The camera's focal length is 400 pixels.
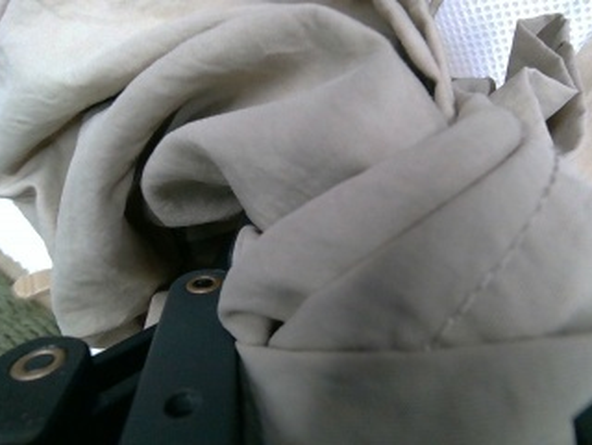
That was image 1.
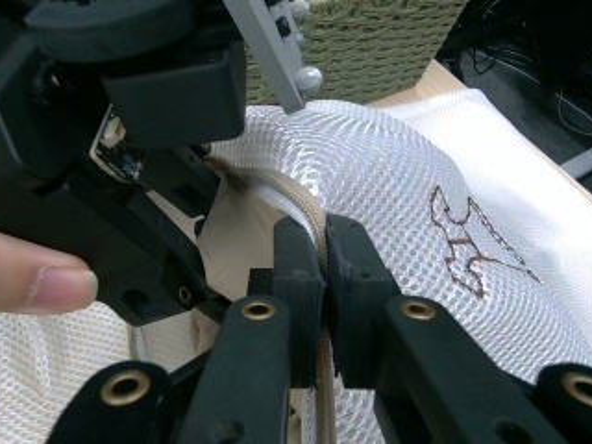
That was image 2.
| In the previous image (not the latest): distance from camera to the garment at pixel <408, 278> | 0.062 m |
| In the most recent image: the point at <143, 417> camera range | 0.062 m |
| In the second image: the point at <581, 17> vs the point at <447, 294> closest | the point at <447, 294> |
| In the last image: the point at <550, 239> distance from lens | 0.341 m |
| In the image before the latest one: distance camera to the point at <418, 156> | 0.067 m |
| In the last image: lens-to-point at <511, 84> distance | 1.455 m |
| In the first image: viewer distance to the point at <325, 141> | 0.073 m |
